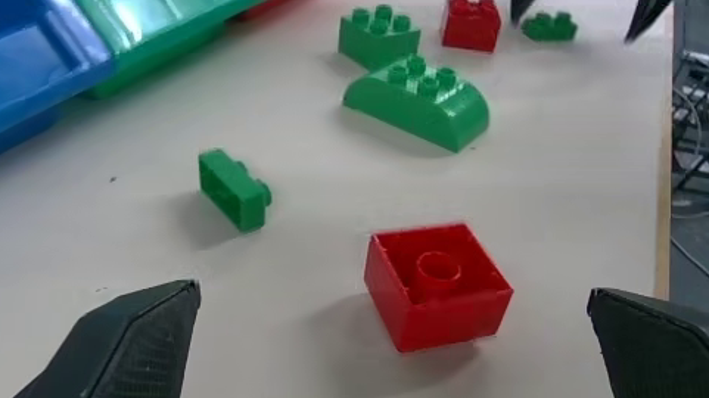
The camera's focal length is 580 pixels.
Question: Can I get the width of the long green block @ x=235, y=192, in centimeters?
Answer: 1.6 centimeters

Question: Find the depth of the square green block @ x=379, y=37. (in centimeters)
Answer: 29.9 centimeters

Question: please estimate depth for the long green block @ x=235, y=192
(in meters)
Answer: 0.195 meters

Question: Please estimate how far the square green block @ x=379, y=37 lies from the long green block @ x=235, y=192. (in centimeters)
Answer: 14.9 centimeters

